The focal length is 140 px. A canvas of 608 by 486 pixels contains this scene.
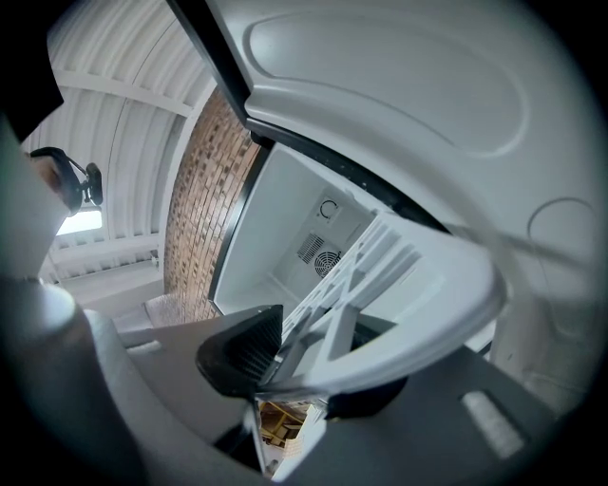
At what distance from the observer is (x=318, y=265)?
0.396 m

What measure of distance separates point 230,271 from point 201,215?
0.778m

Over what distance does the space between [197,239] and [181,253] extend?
0.353 meters

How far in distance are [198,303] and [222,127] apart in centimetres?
136.8

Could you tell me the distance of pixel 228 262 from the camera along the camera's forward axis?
258mm

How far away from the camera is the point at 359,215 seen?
0.338 meters

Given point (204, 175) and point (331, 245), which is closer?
point (331, 245)

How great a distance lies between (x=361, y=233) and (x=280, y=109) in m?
0.313

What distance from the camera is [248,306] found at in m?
0.344

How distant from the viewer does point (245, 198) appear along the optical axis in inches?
8.17

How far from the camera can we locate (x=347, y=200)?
13.42 inches

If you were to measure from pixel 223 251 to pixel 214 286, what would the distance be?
0.112 m

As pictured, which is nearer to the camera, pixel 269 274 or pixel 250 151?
pixel 269 274

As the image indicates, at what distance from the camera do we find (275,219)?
286mm

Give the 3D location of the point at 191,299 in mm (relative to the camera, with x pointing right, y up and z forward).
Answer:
(-1064, -572, 1086)

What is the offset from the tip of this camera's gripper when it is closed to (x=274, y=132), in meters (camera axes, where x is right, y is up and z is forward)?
(-0.022, 0.151, 0.008)

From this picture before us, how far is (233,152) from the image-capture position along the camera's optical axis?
2.162ft

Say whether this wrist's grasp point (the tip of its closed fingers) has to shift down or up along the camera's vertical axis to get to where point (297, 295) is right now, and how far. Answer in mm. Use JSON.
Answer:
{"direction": "down", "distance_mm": 132}

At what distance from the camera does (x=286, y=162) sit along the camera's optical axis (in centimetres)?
19.6

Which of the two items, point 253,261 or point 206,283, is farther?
point 206,283

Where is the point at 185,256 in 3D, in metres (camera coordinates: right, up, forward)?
(-0.992, -0.152, 0.995)

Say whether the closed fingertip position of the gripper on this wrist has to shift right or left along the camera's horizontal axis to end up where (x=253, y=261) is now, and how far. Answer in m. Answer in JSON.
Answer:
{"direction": "left", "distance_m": 0.116}

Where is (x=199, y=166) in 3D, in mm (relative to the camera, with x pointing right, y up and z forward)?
(-721, 490, 791)

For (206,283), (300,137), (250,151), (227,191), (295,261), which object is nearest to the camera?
(300,137)

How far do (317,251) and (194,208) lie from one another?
0.961 meters

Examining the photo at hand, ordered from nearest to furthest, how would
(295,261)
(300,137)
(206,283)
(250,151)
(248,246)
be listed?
(300,137), (248,246), (295,261), (250,151), (206,283)

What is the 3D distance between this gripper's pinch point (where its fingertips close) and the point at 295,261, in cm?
32.8
